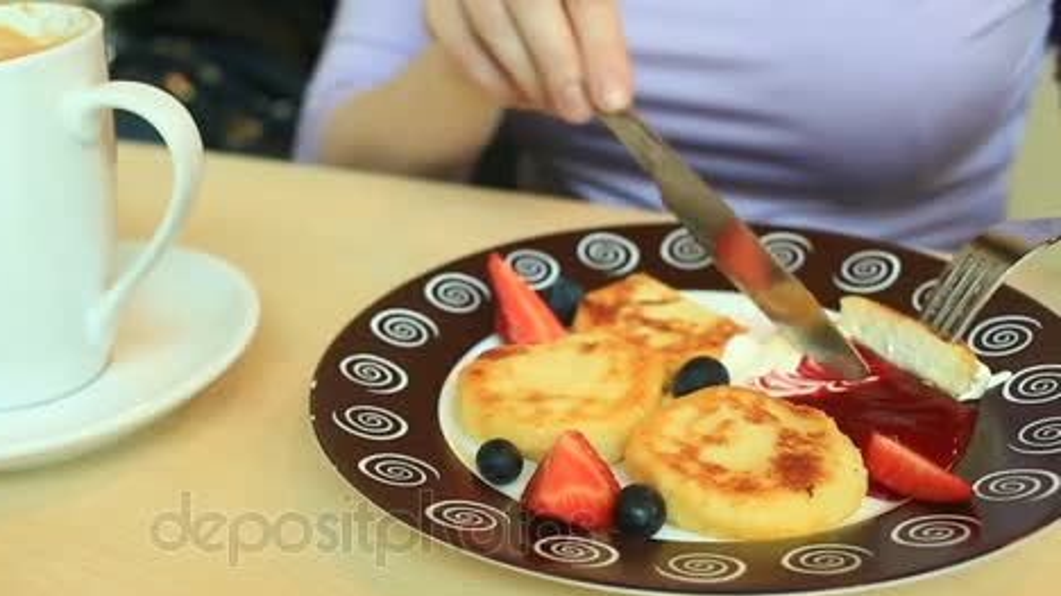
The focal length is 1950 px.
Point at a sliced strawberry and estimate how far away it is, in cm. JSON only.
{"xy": [572, 486], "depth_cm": 55.1}
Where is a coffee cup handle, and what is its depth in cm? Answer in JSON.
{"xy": [180, 164], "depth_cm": 59.9}
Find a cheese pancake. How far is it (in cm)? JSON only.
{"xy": [747, 465], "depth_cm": 56.5}
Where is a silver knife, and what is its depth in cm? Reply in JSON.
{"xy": [749, 259], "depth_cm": 65.6}
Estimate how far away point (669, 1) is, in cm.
87.6
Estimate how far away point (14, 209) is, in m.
0.594
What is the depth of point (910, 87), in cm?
83.8
